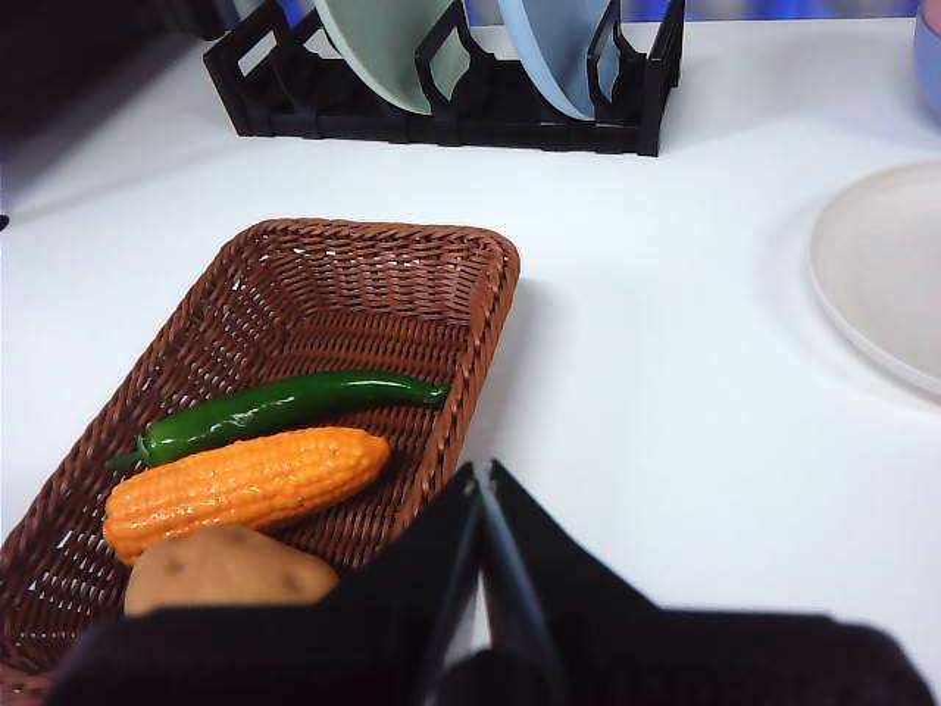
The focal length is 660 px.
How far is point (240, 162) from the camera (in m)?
0.635
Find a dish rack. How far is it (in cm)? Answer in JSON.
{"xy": [299, 94], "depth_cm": 64.5}
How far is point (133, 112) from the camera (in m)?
0.743
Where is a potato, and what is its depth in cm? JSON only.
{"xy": [227, 565], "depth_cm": 27.2}
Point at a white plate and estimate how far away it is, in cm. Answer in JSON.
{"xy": [877, 236], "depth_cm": 42.7}
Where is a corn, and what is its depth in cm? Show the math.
Location: (266, 481)
Endpoints: (105, 523), (388, 450)
Apparent span = √((388 − 105)² + (523 − 450)²) = 292 px
True span ≈ 13.6 cm
Distance from the camera = focal length × true span / apparent span = 660 × 13.6 / 292 = 30.7 cm
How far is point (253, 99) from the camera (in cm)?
65.1
